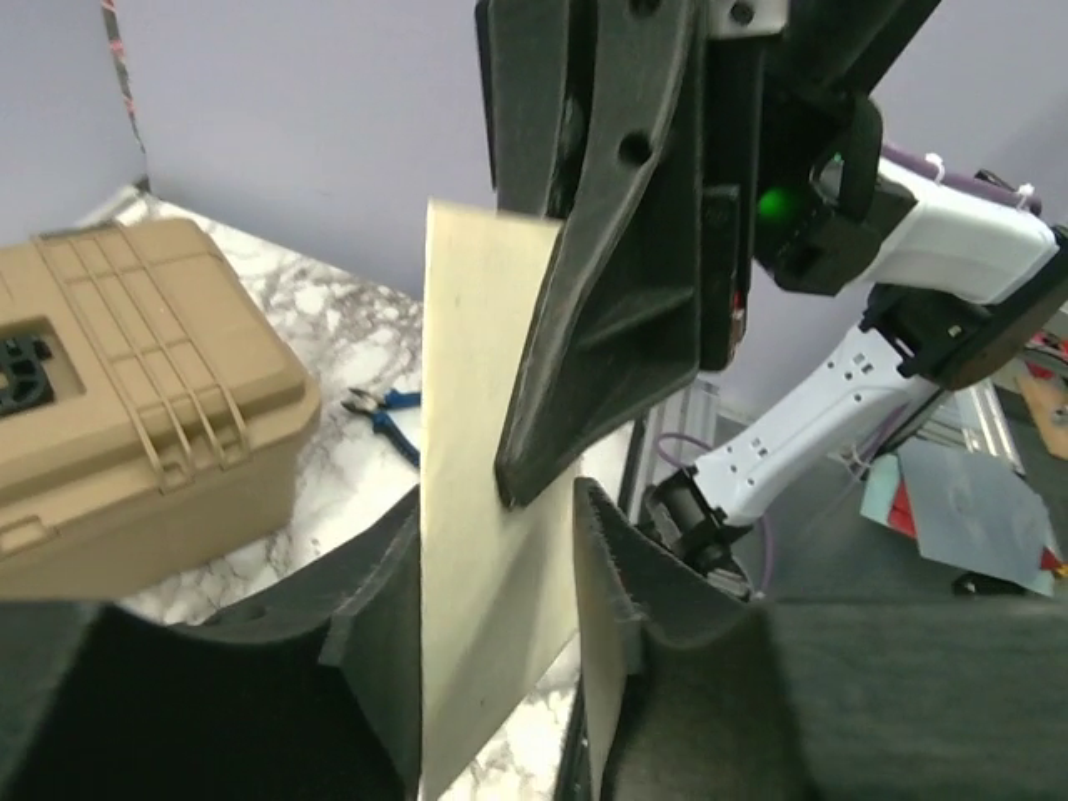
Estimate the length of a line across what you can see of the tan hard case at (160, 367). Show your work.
Actual span ≈ 29.0 cm
Edges: (160, 221), (160, 578)
Apparent span = 578 - 221 = 357 px
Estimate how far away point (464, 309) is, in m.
0.114
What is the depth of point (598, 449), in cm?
78.5
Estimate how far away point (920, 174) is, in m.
0.337
